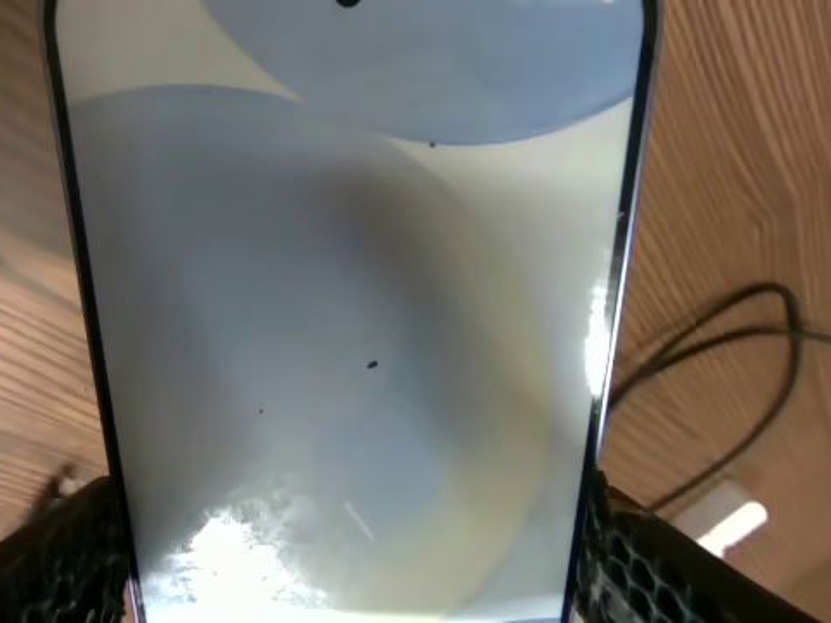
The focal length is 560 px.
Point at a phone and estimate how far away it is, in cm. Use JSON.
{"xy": [354, 161], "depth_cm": 7.0}
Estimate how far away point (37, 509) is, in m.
0.230
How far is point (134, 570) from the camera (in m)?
0.090
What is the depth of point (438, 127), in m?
0.069
